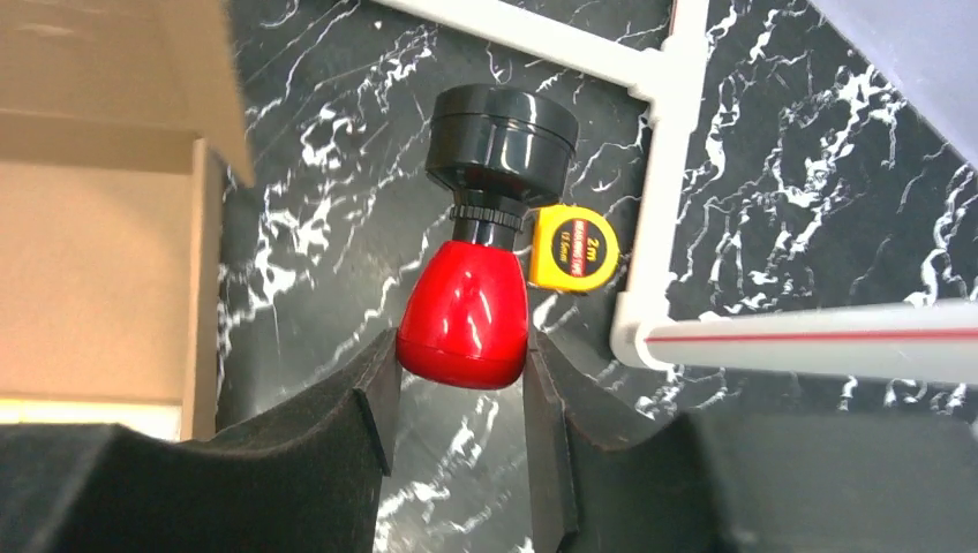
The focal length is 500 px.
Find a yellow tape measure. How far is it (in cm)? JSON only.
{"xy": [576, 241], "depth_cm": 33.3}
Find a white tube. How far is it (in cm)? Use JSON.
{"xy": [897, 340], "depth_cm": 15.8}
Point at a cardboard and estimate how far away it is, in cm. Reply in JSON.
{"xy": [141, 304], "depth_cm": 29.2}
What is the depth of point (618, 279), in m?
0.36
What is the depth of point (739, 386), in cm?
37.1
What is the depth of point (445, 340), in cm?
13.4
